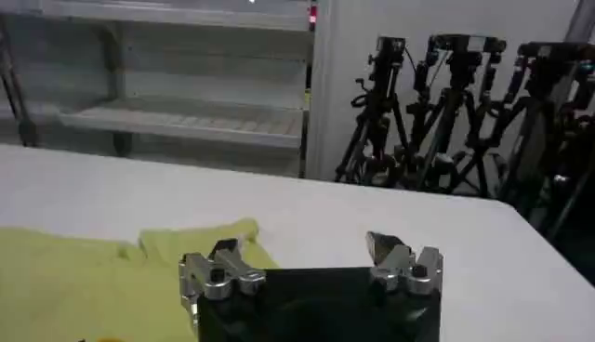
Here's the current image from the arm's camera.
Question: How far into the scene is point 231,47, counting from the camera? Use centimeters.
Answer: 129.3 cm

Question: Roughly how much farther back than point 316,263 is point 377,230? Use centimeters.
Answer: 7.5 cm

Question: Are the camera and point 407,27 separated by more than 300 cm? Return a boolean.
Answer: false

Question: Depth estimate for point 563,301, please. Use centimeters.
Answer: 34.4 cm

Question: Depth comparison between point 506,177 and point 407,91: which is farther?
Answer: point 407,91

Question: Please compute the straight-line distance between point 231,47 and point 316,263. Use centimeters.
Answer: 116.5 cm

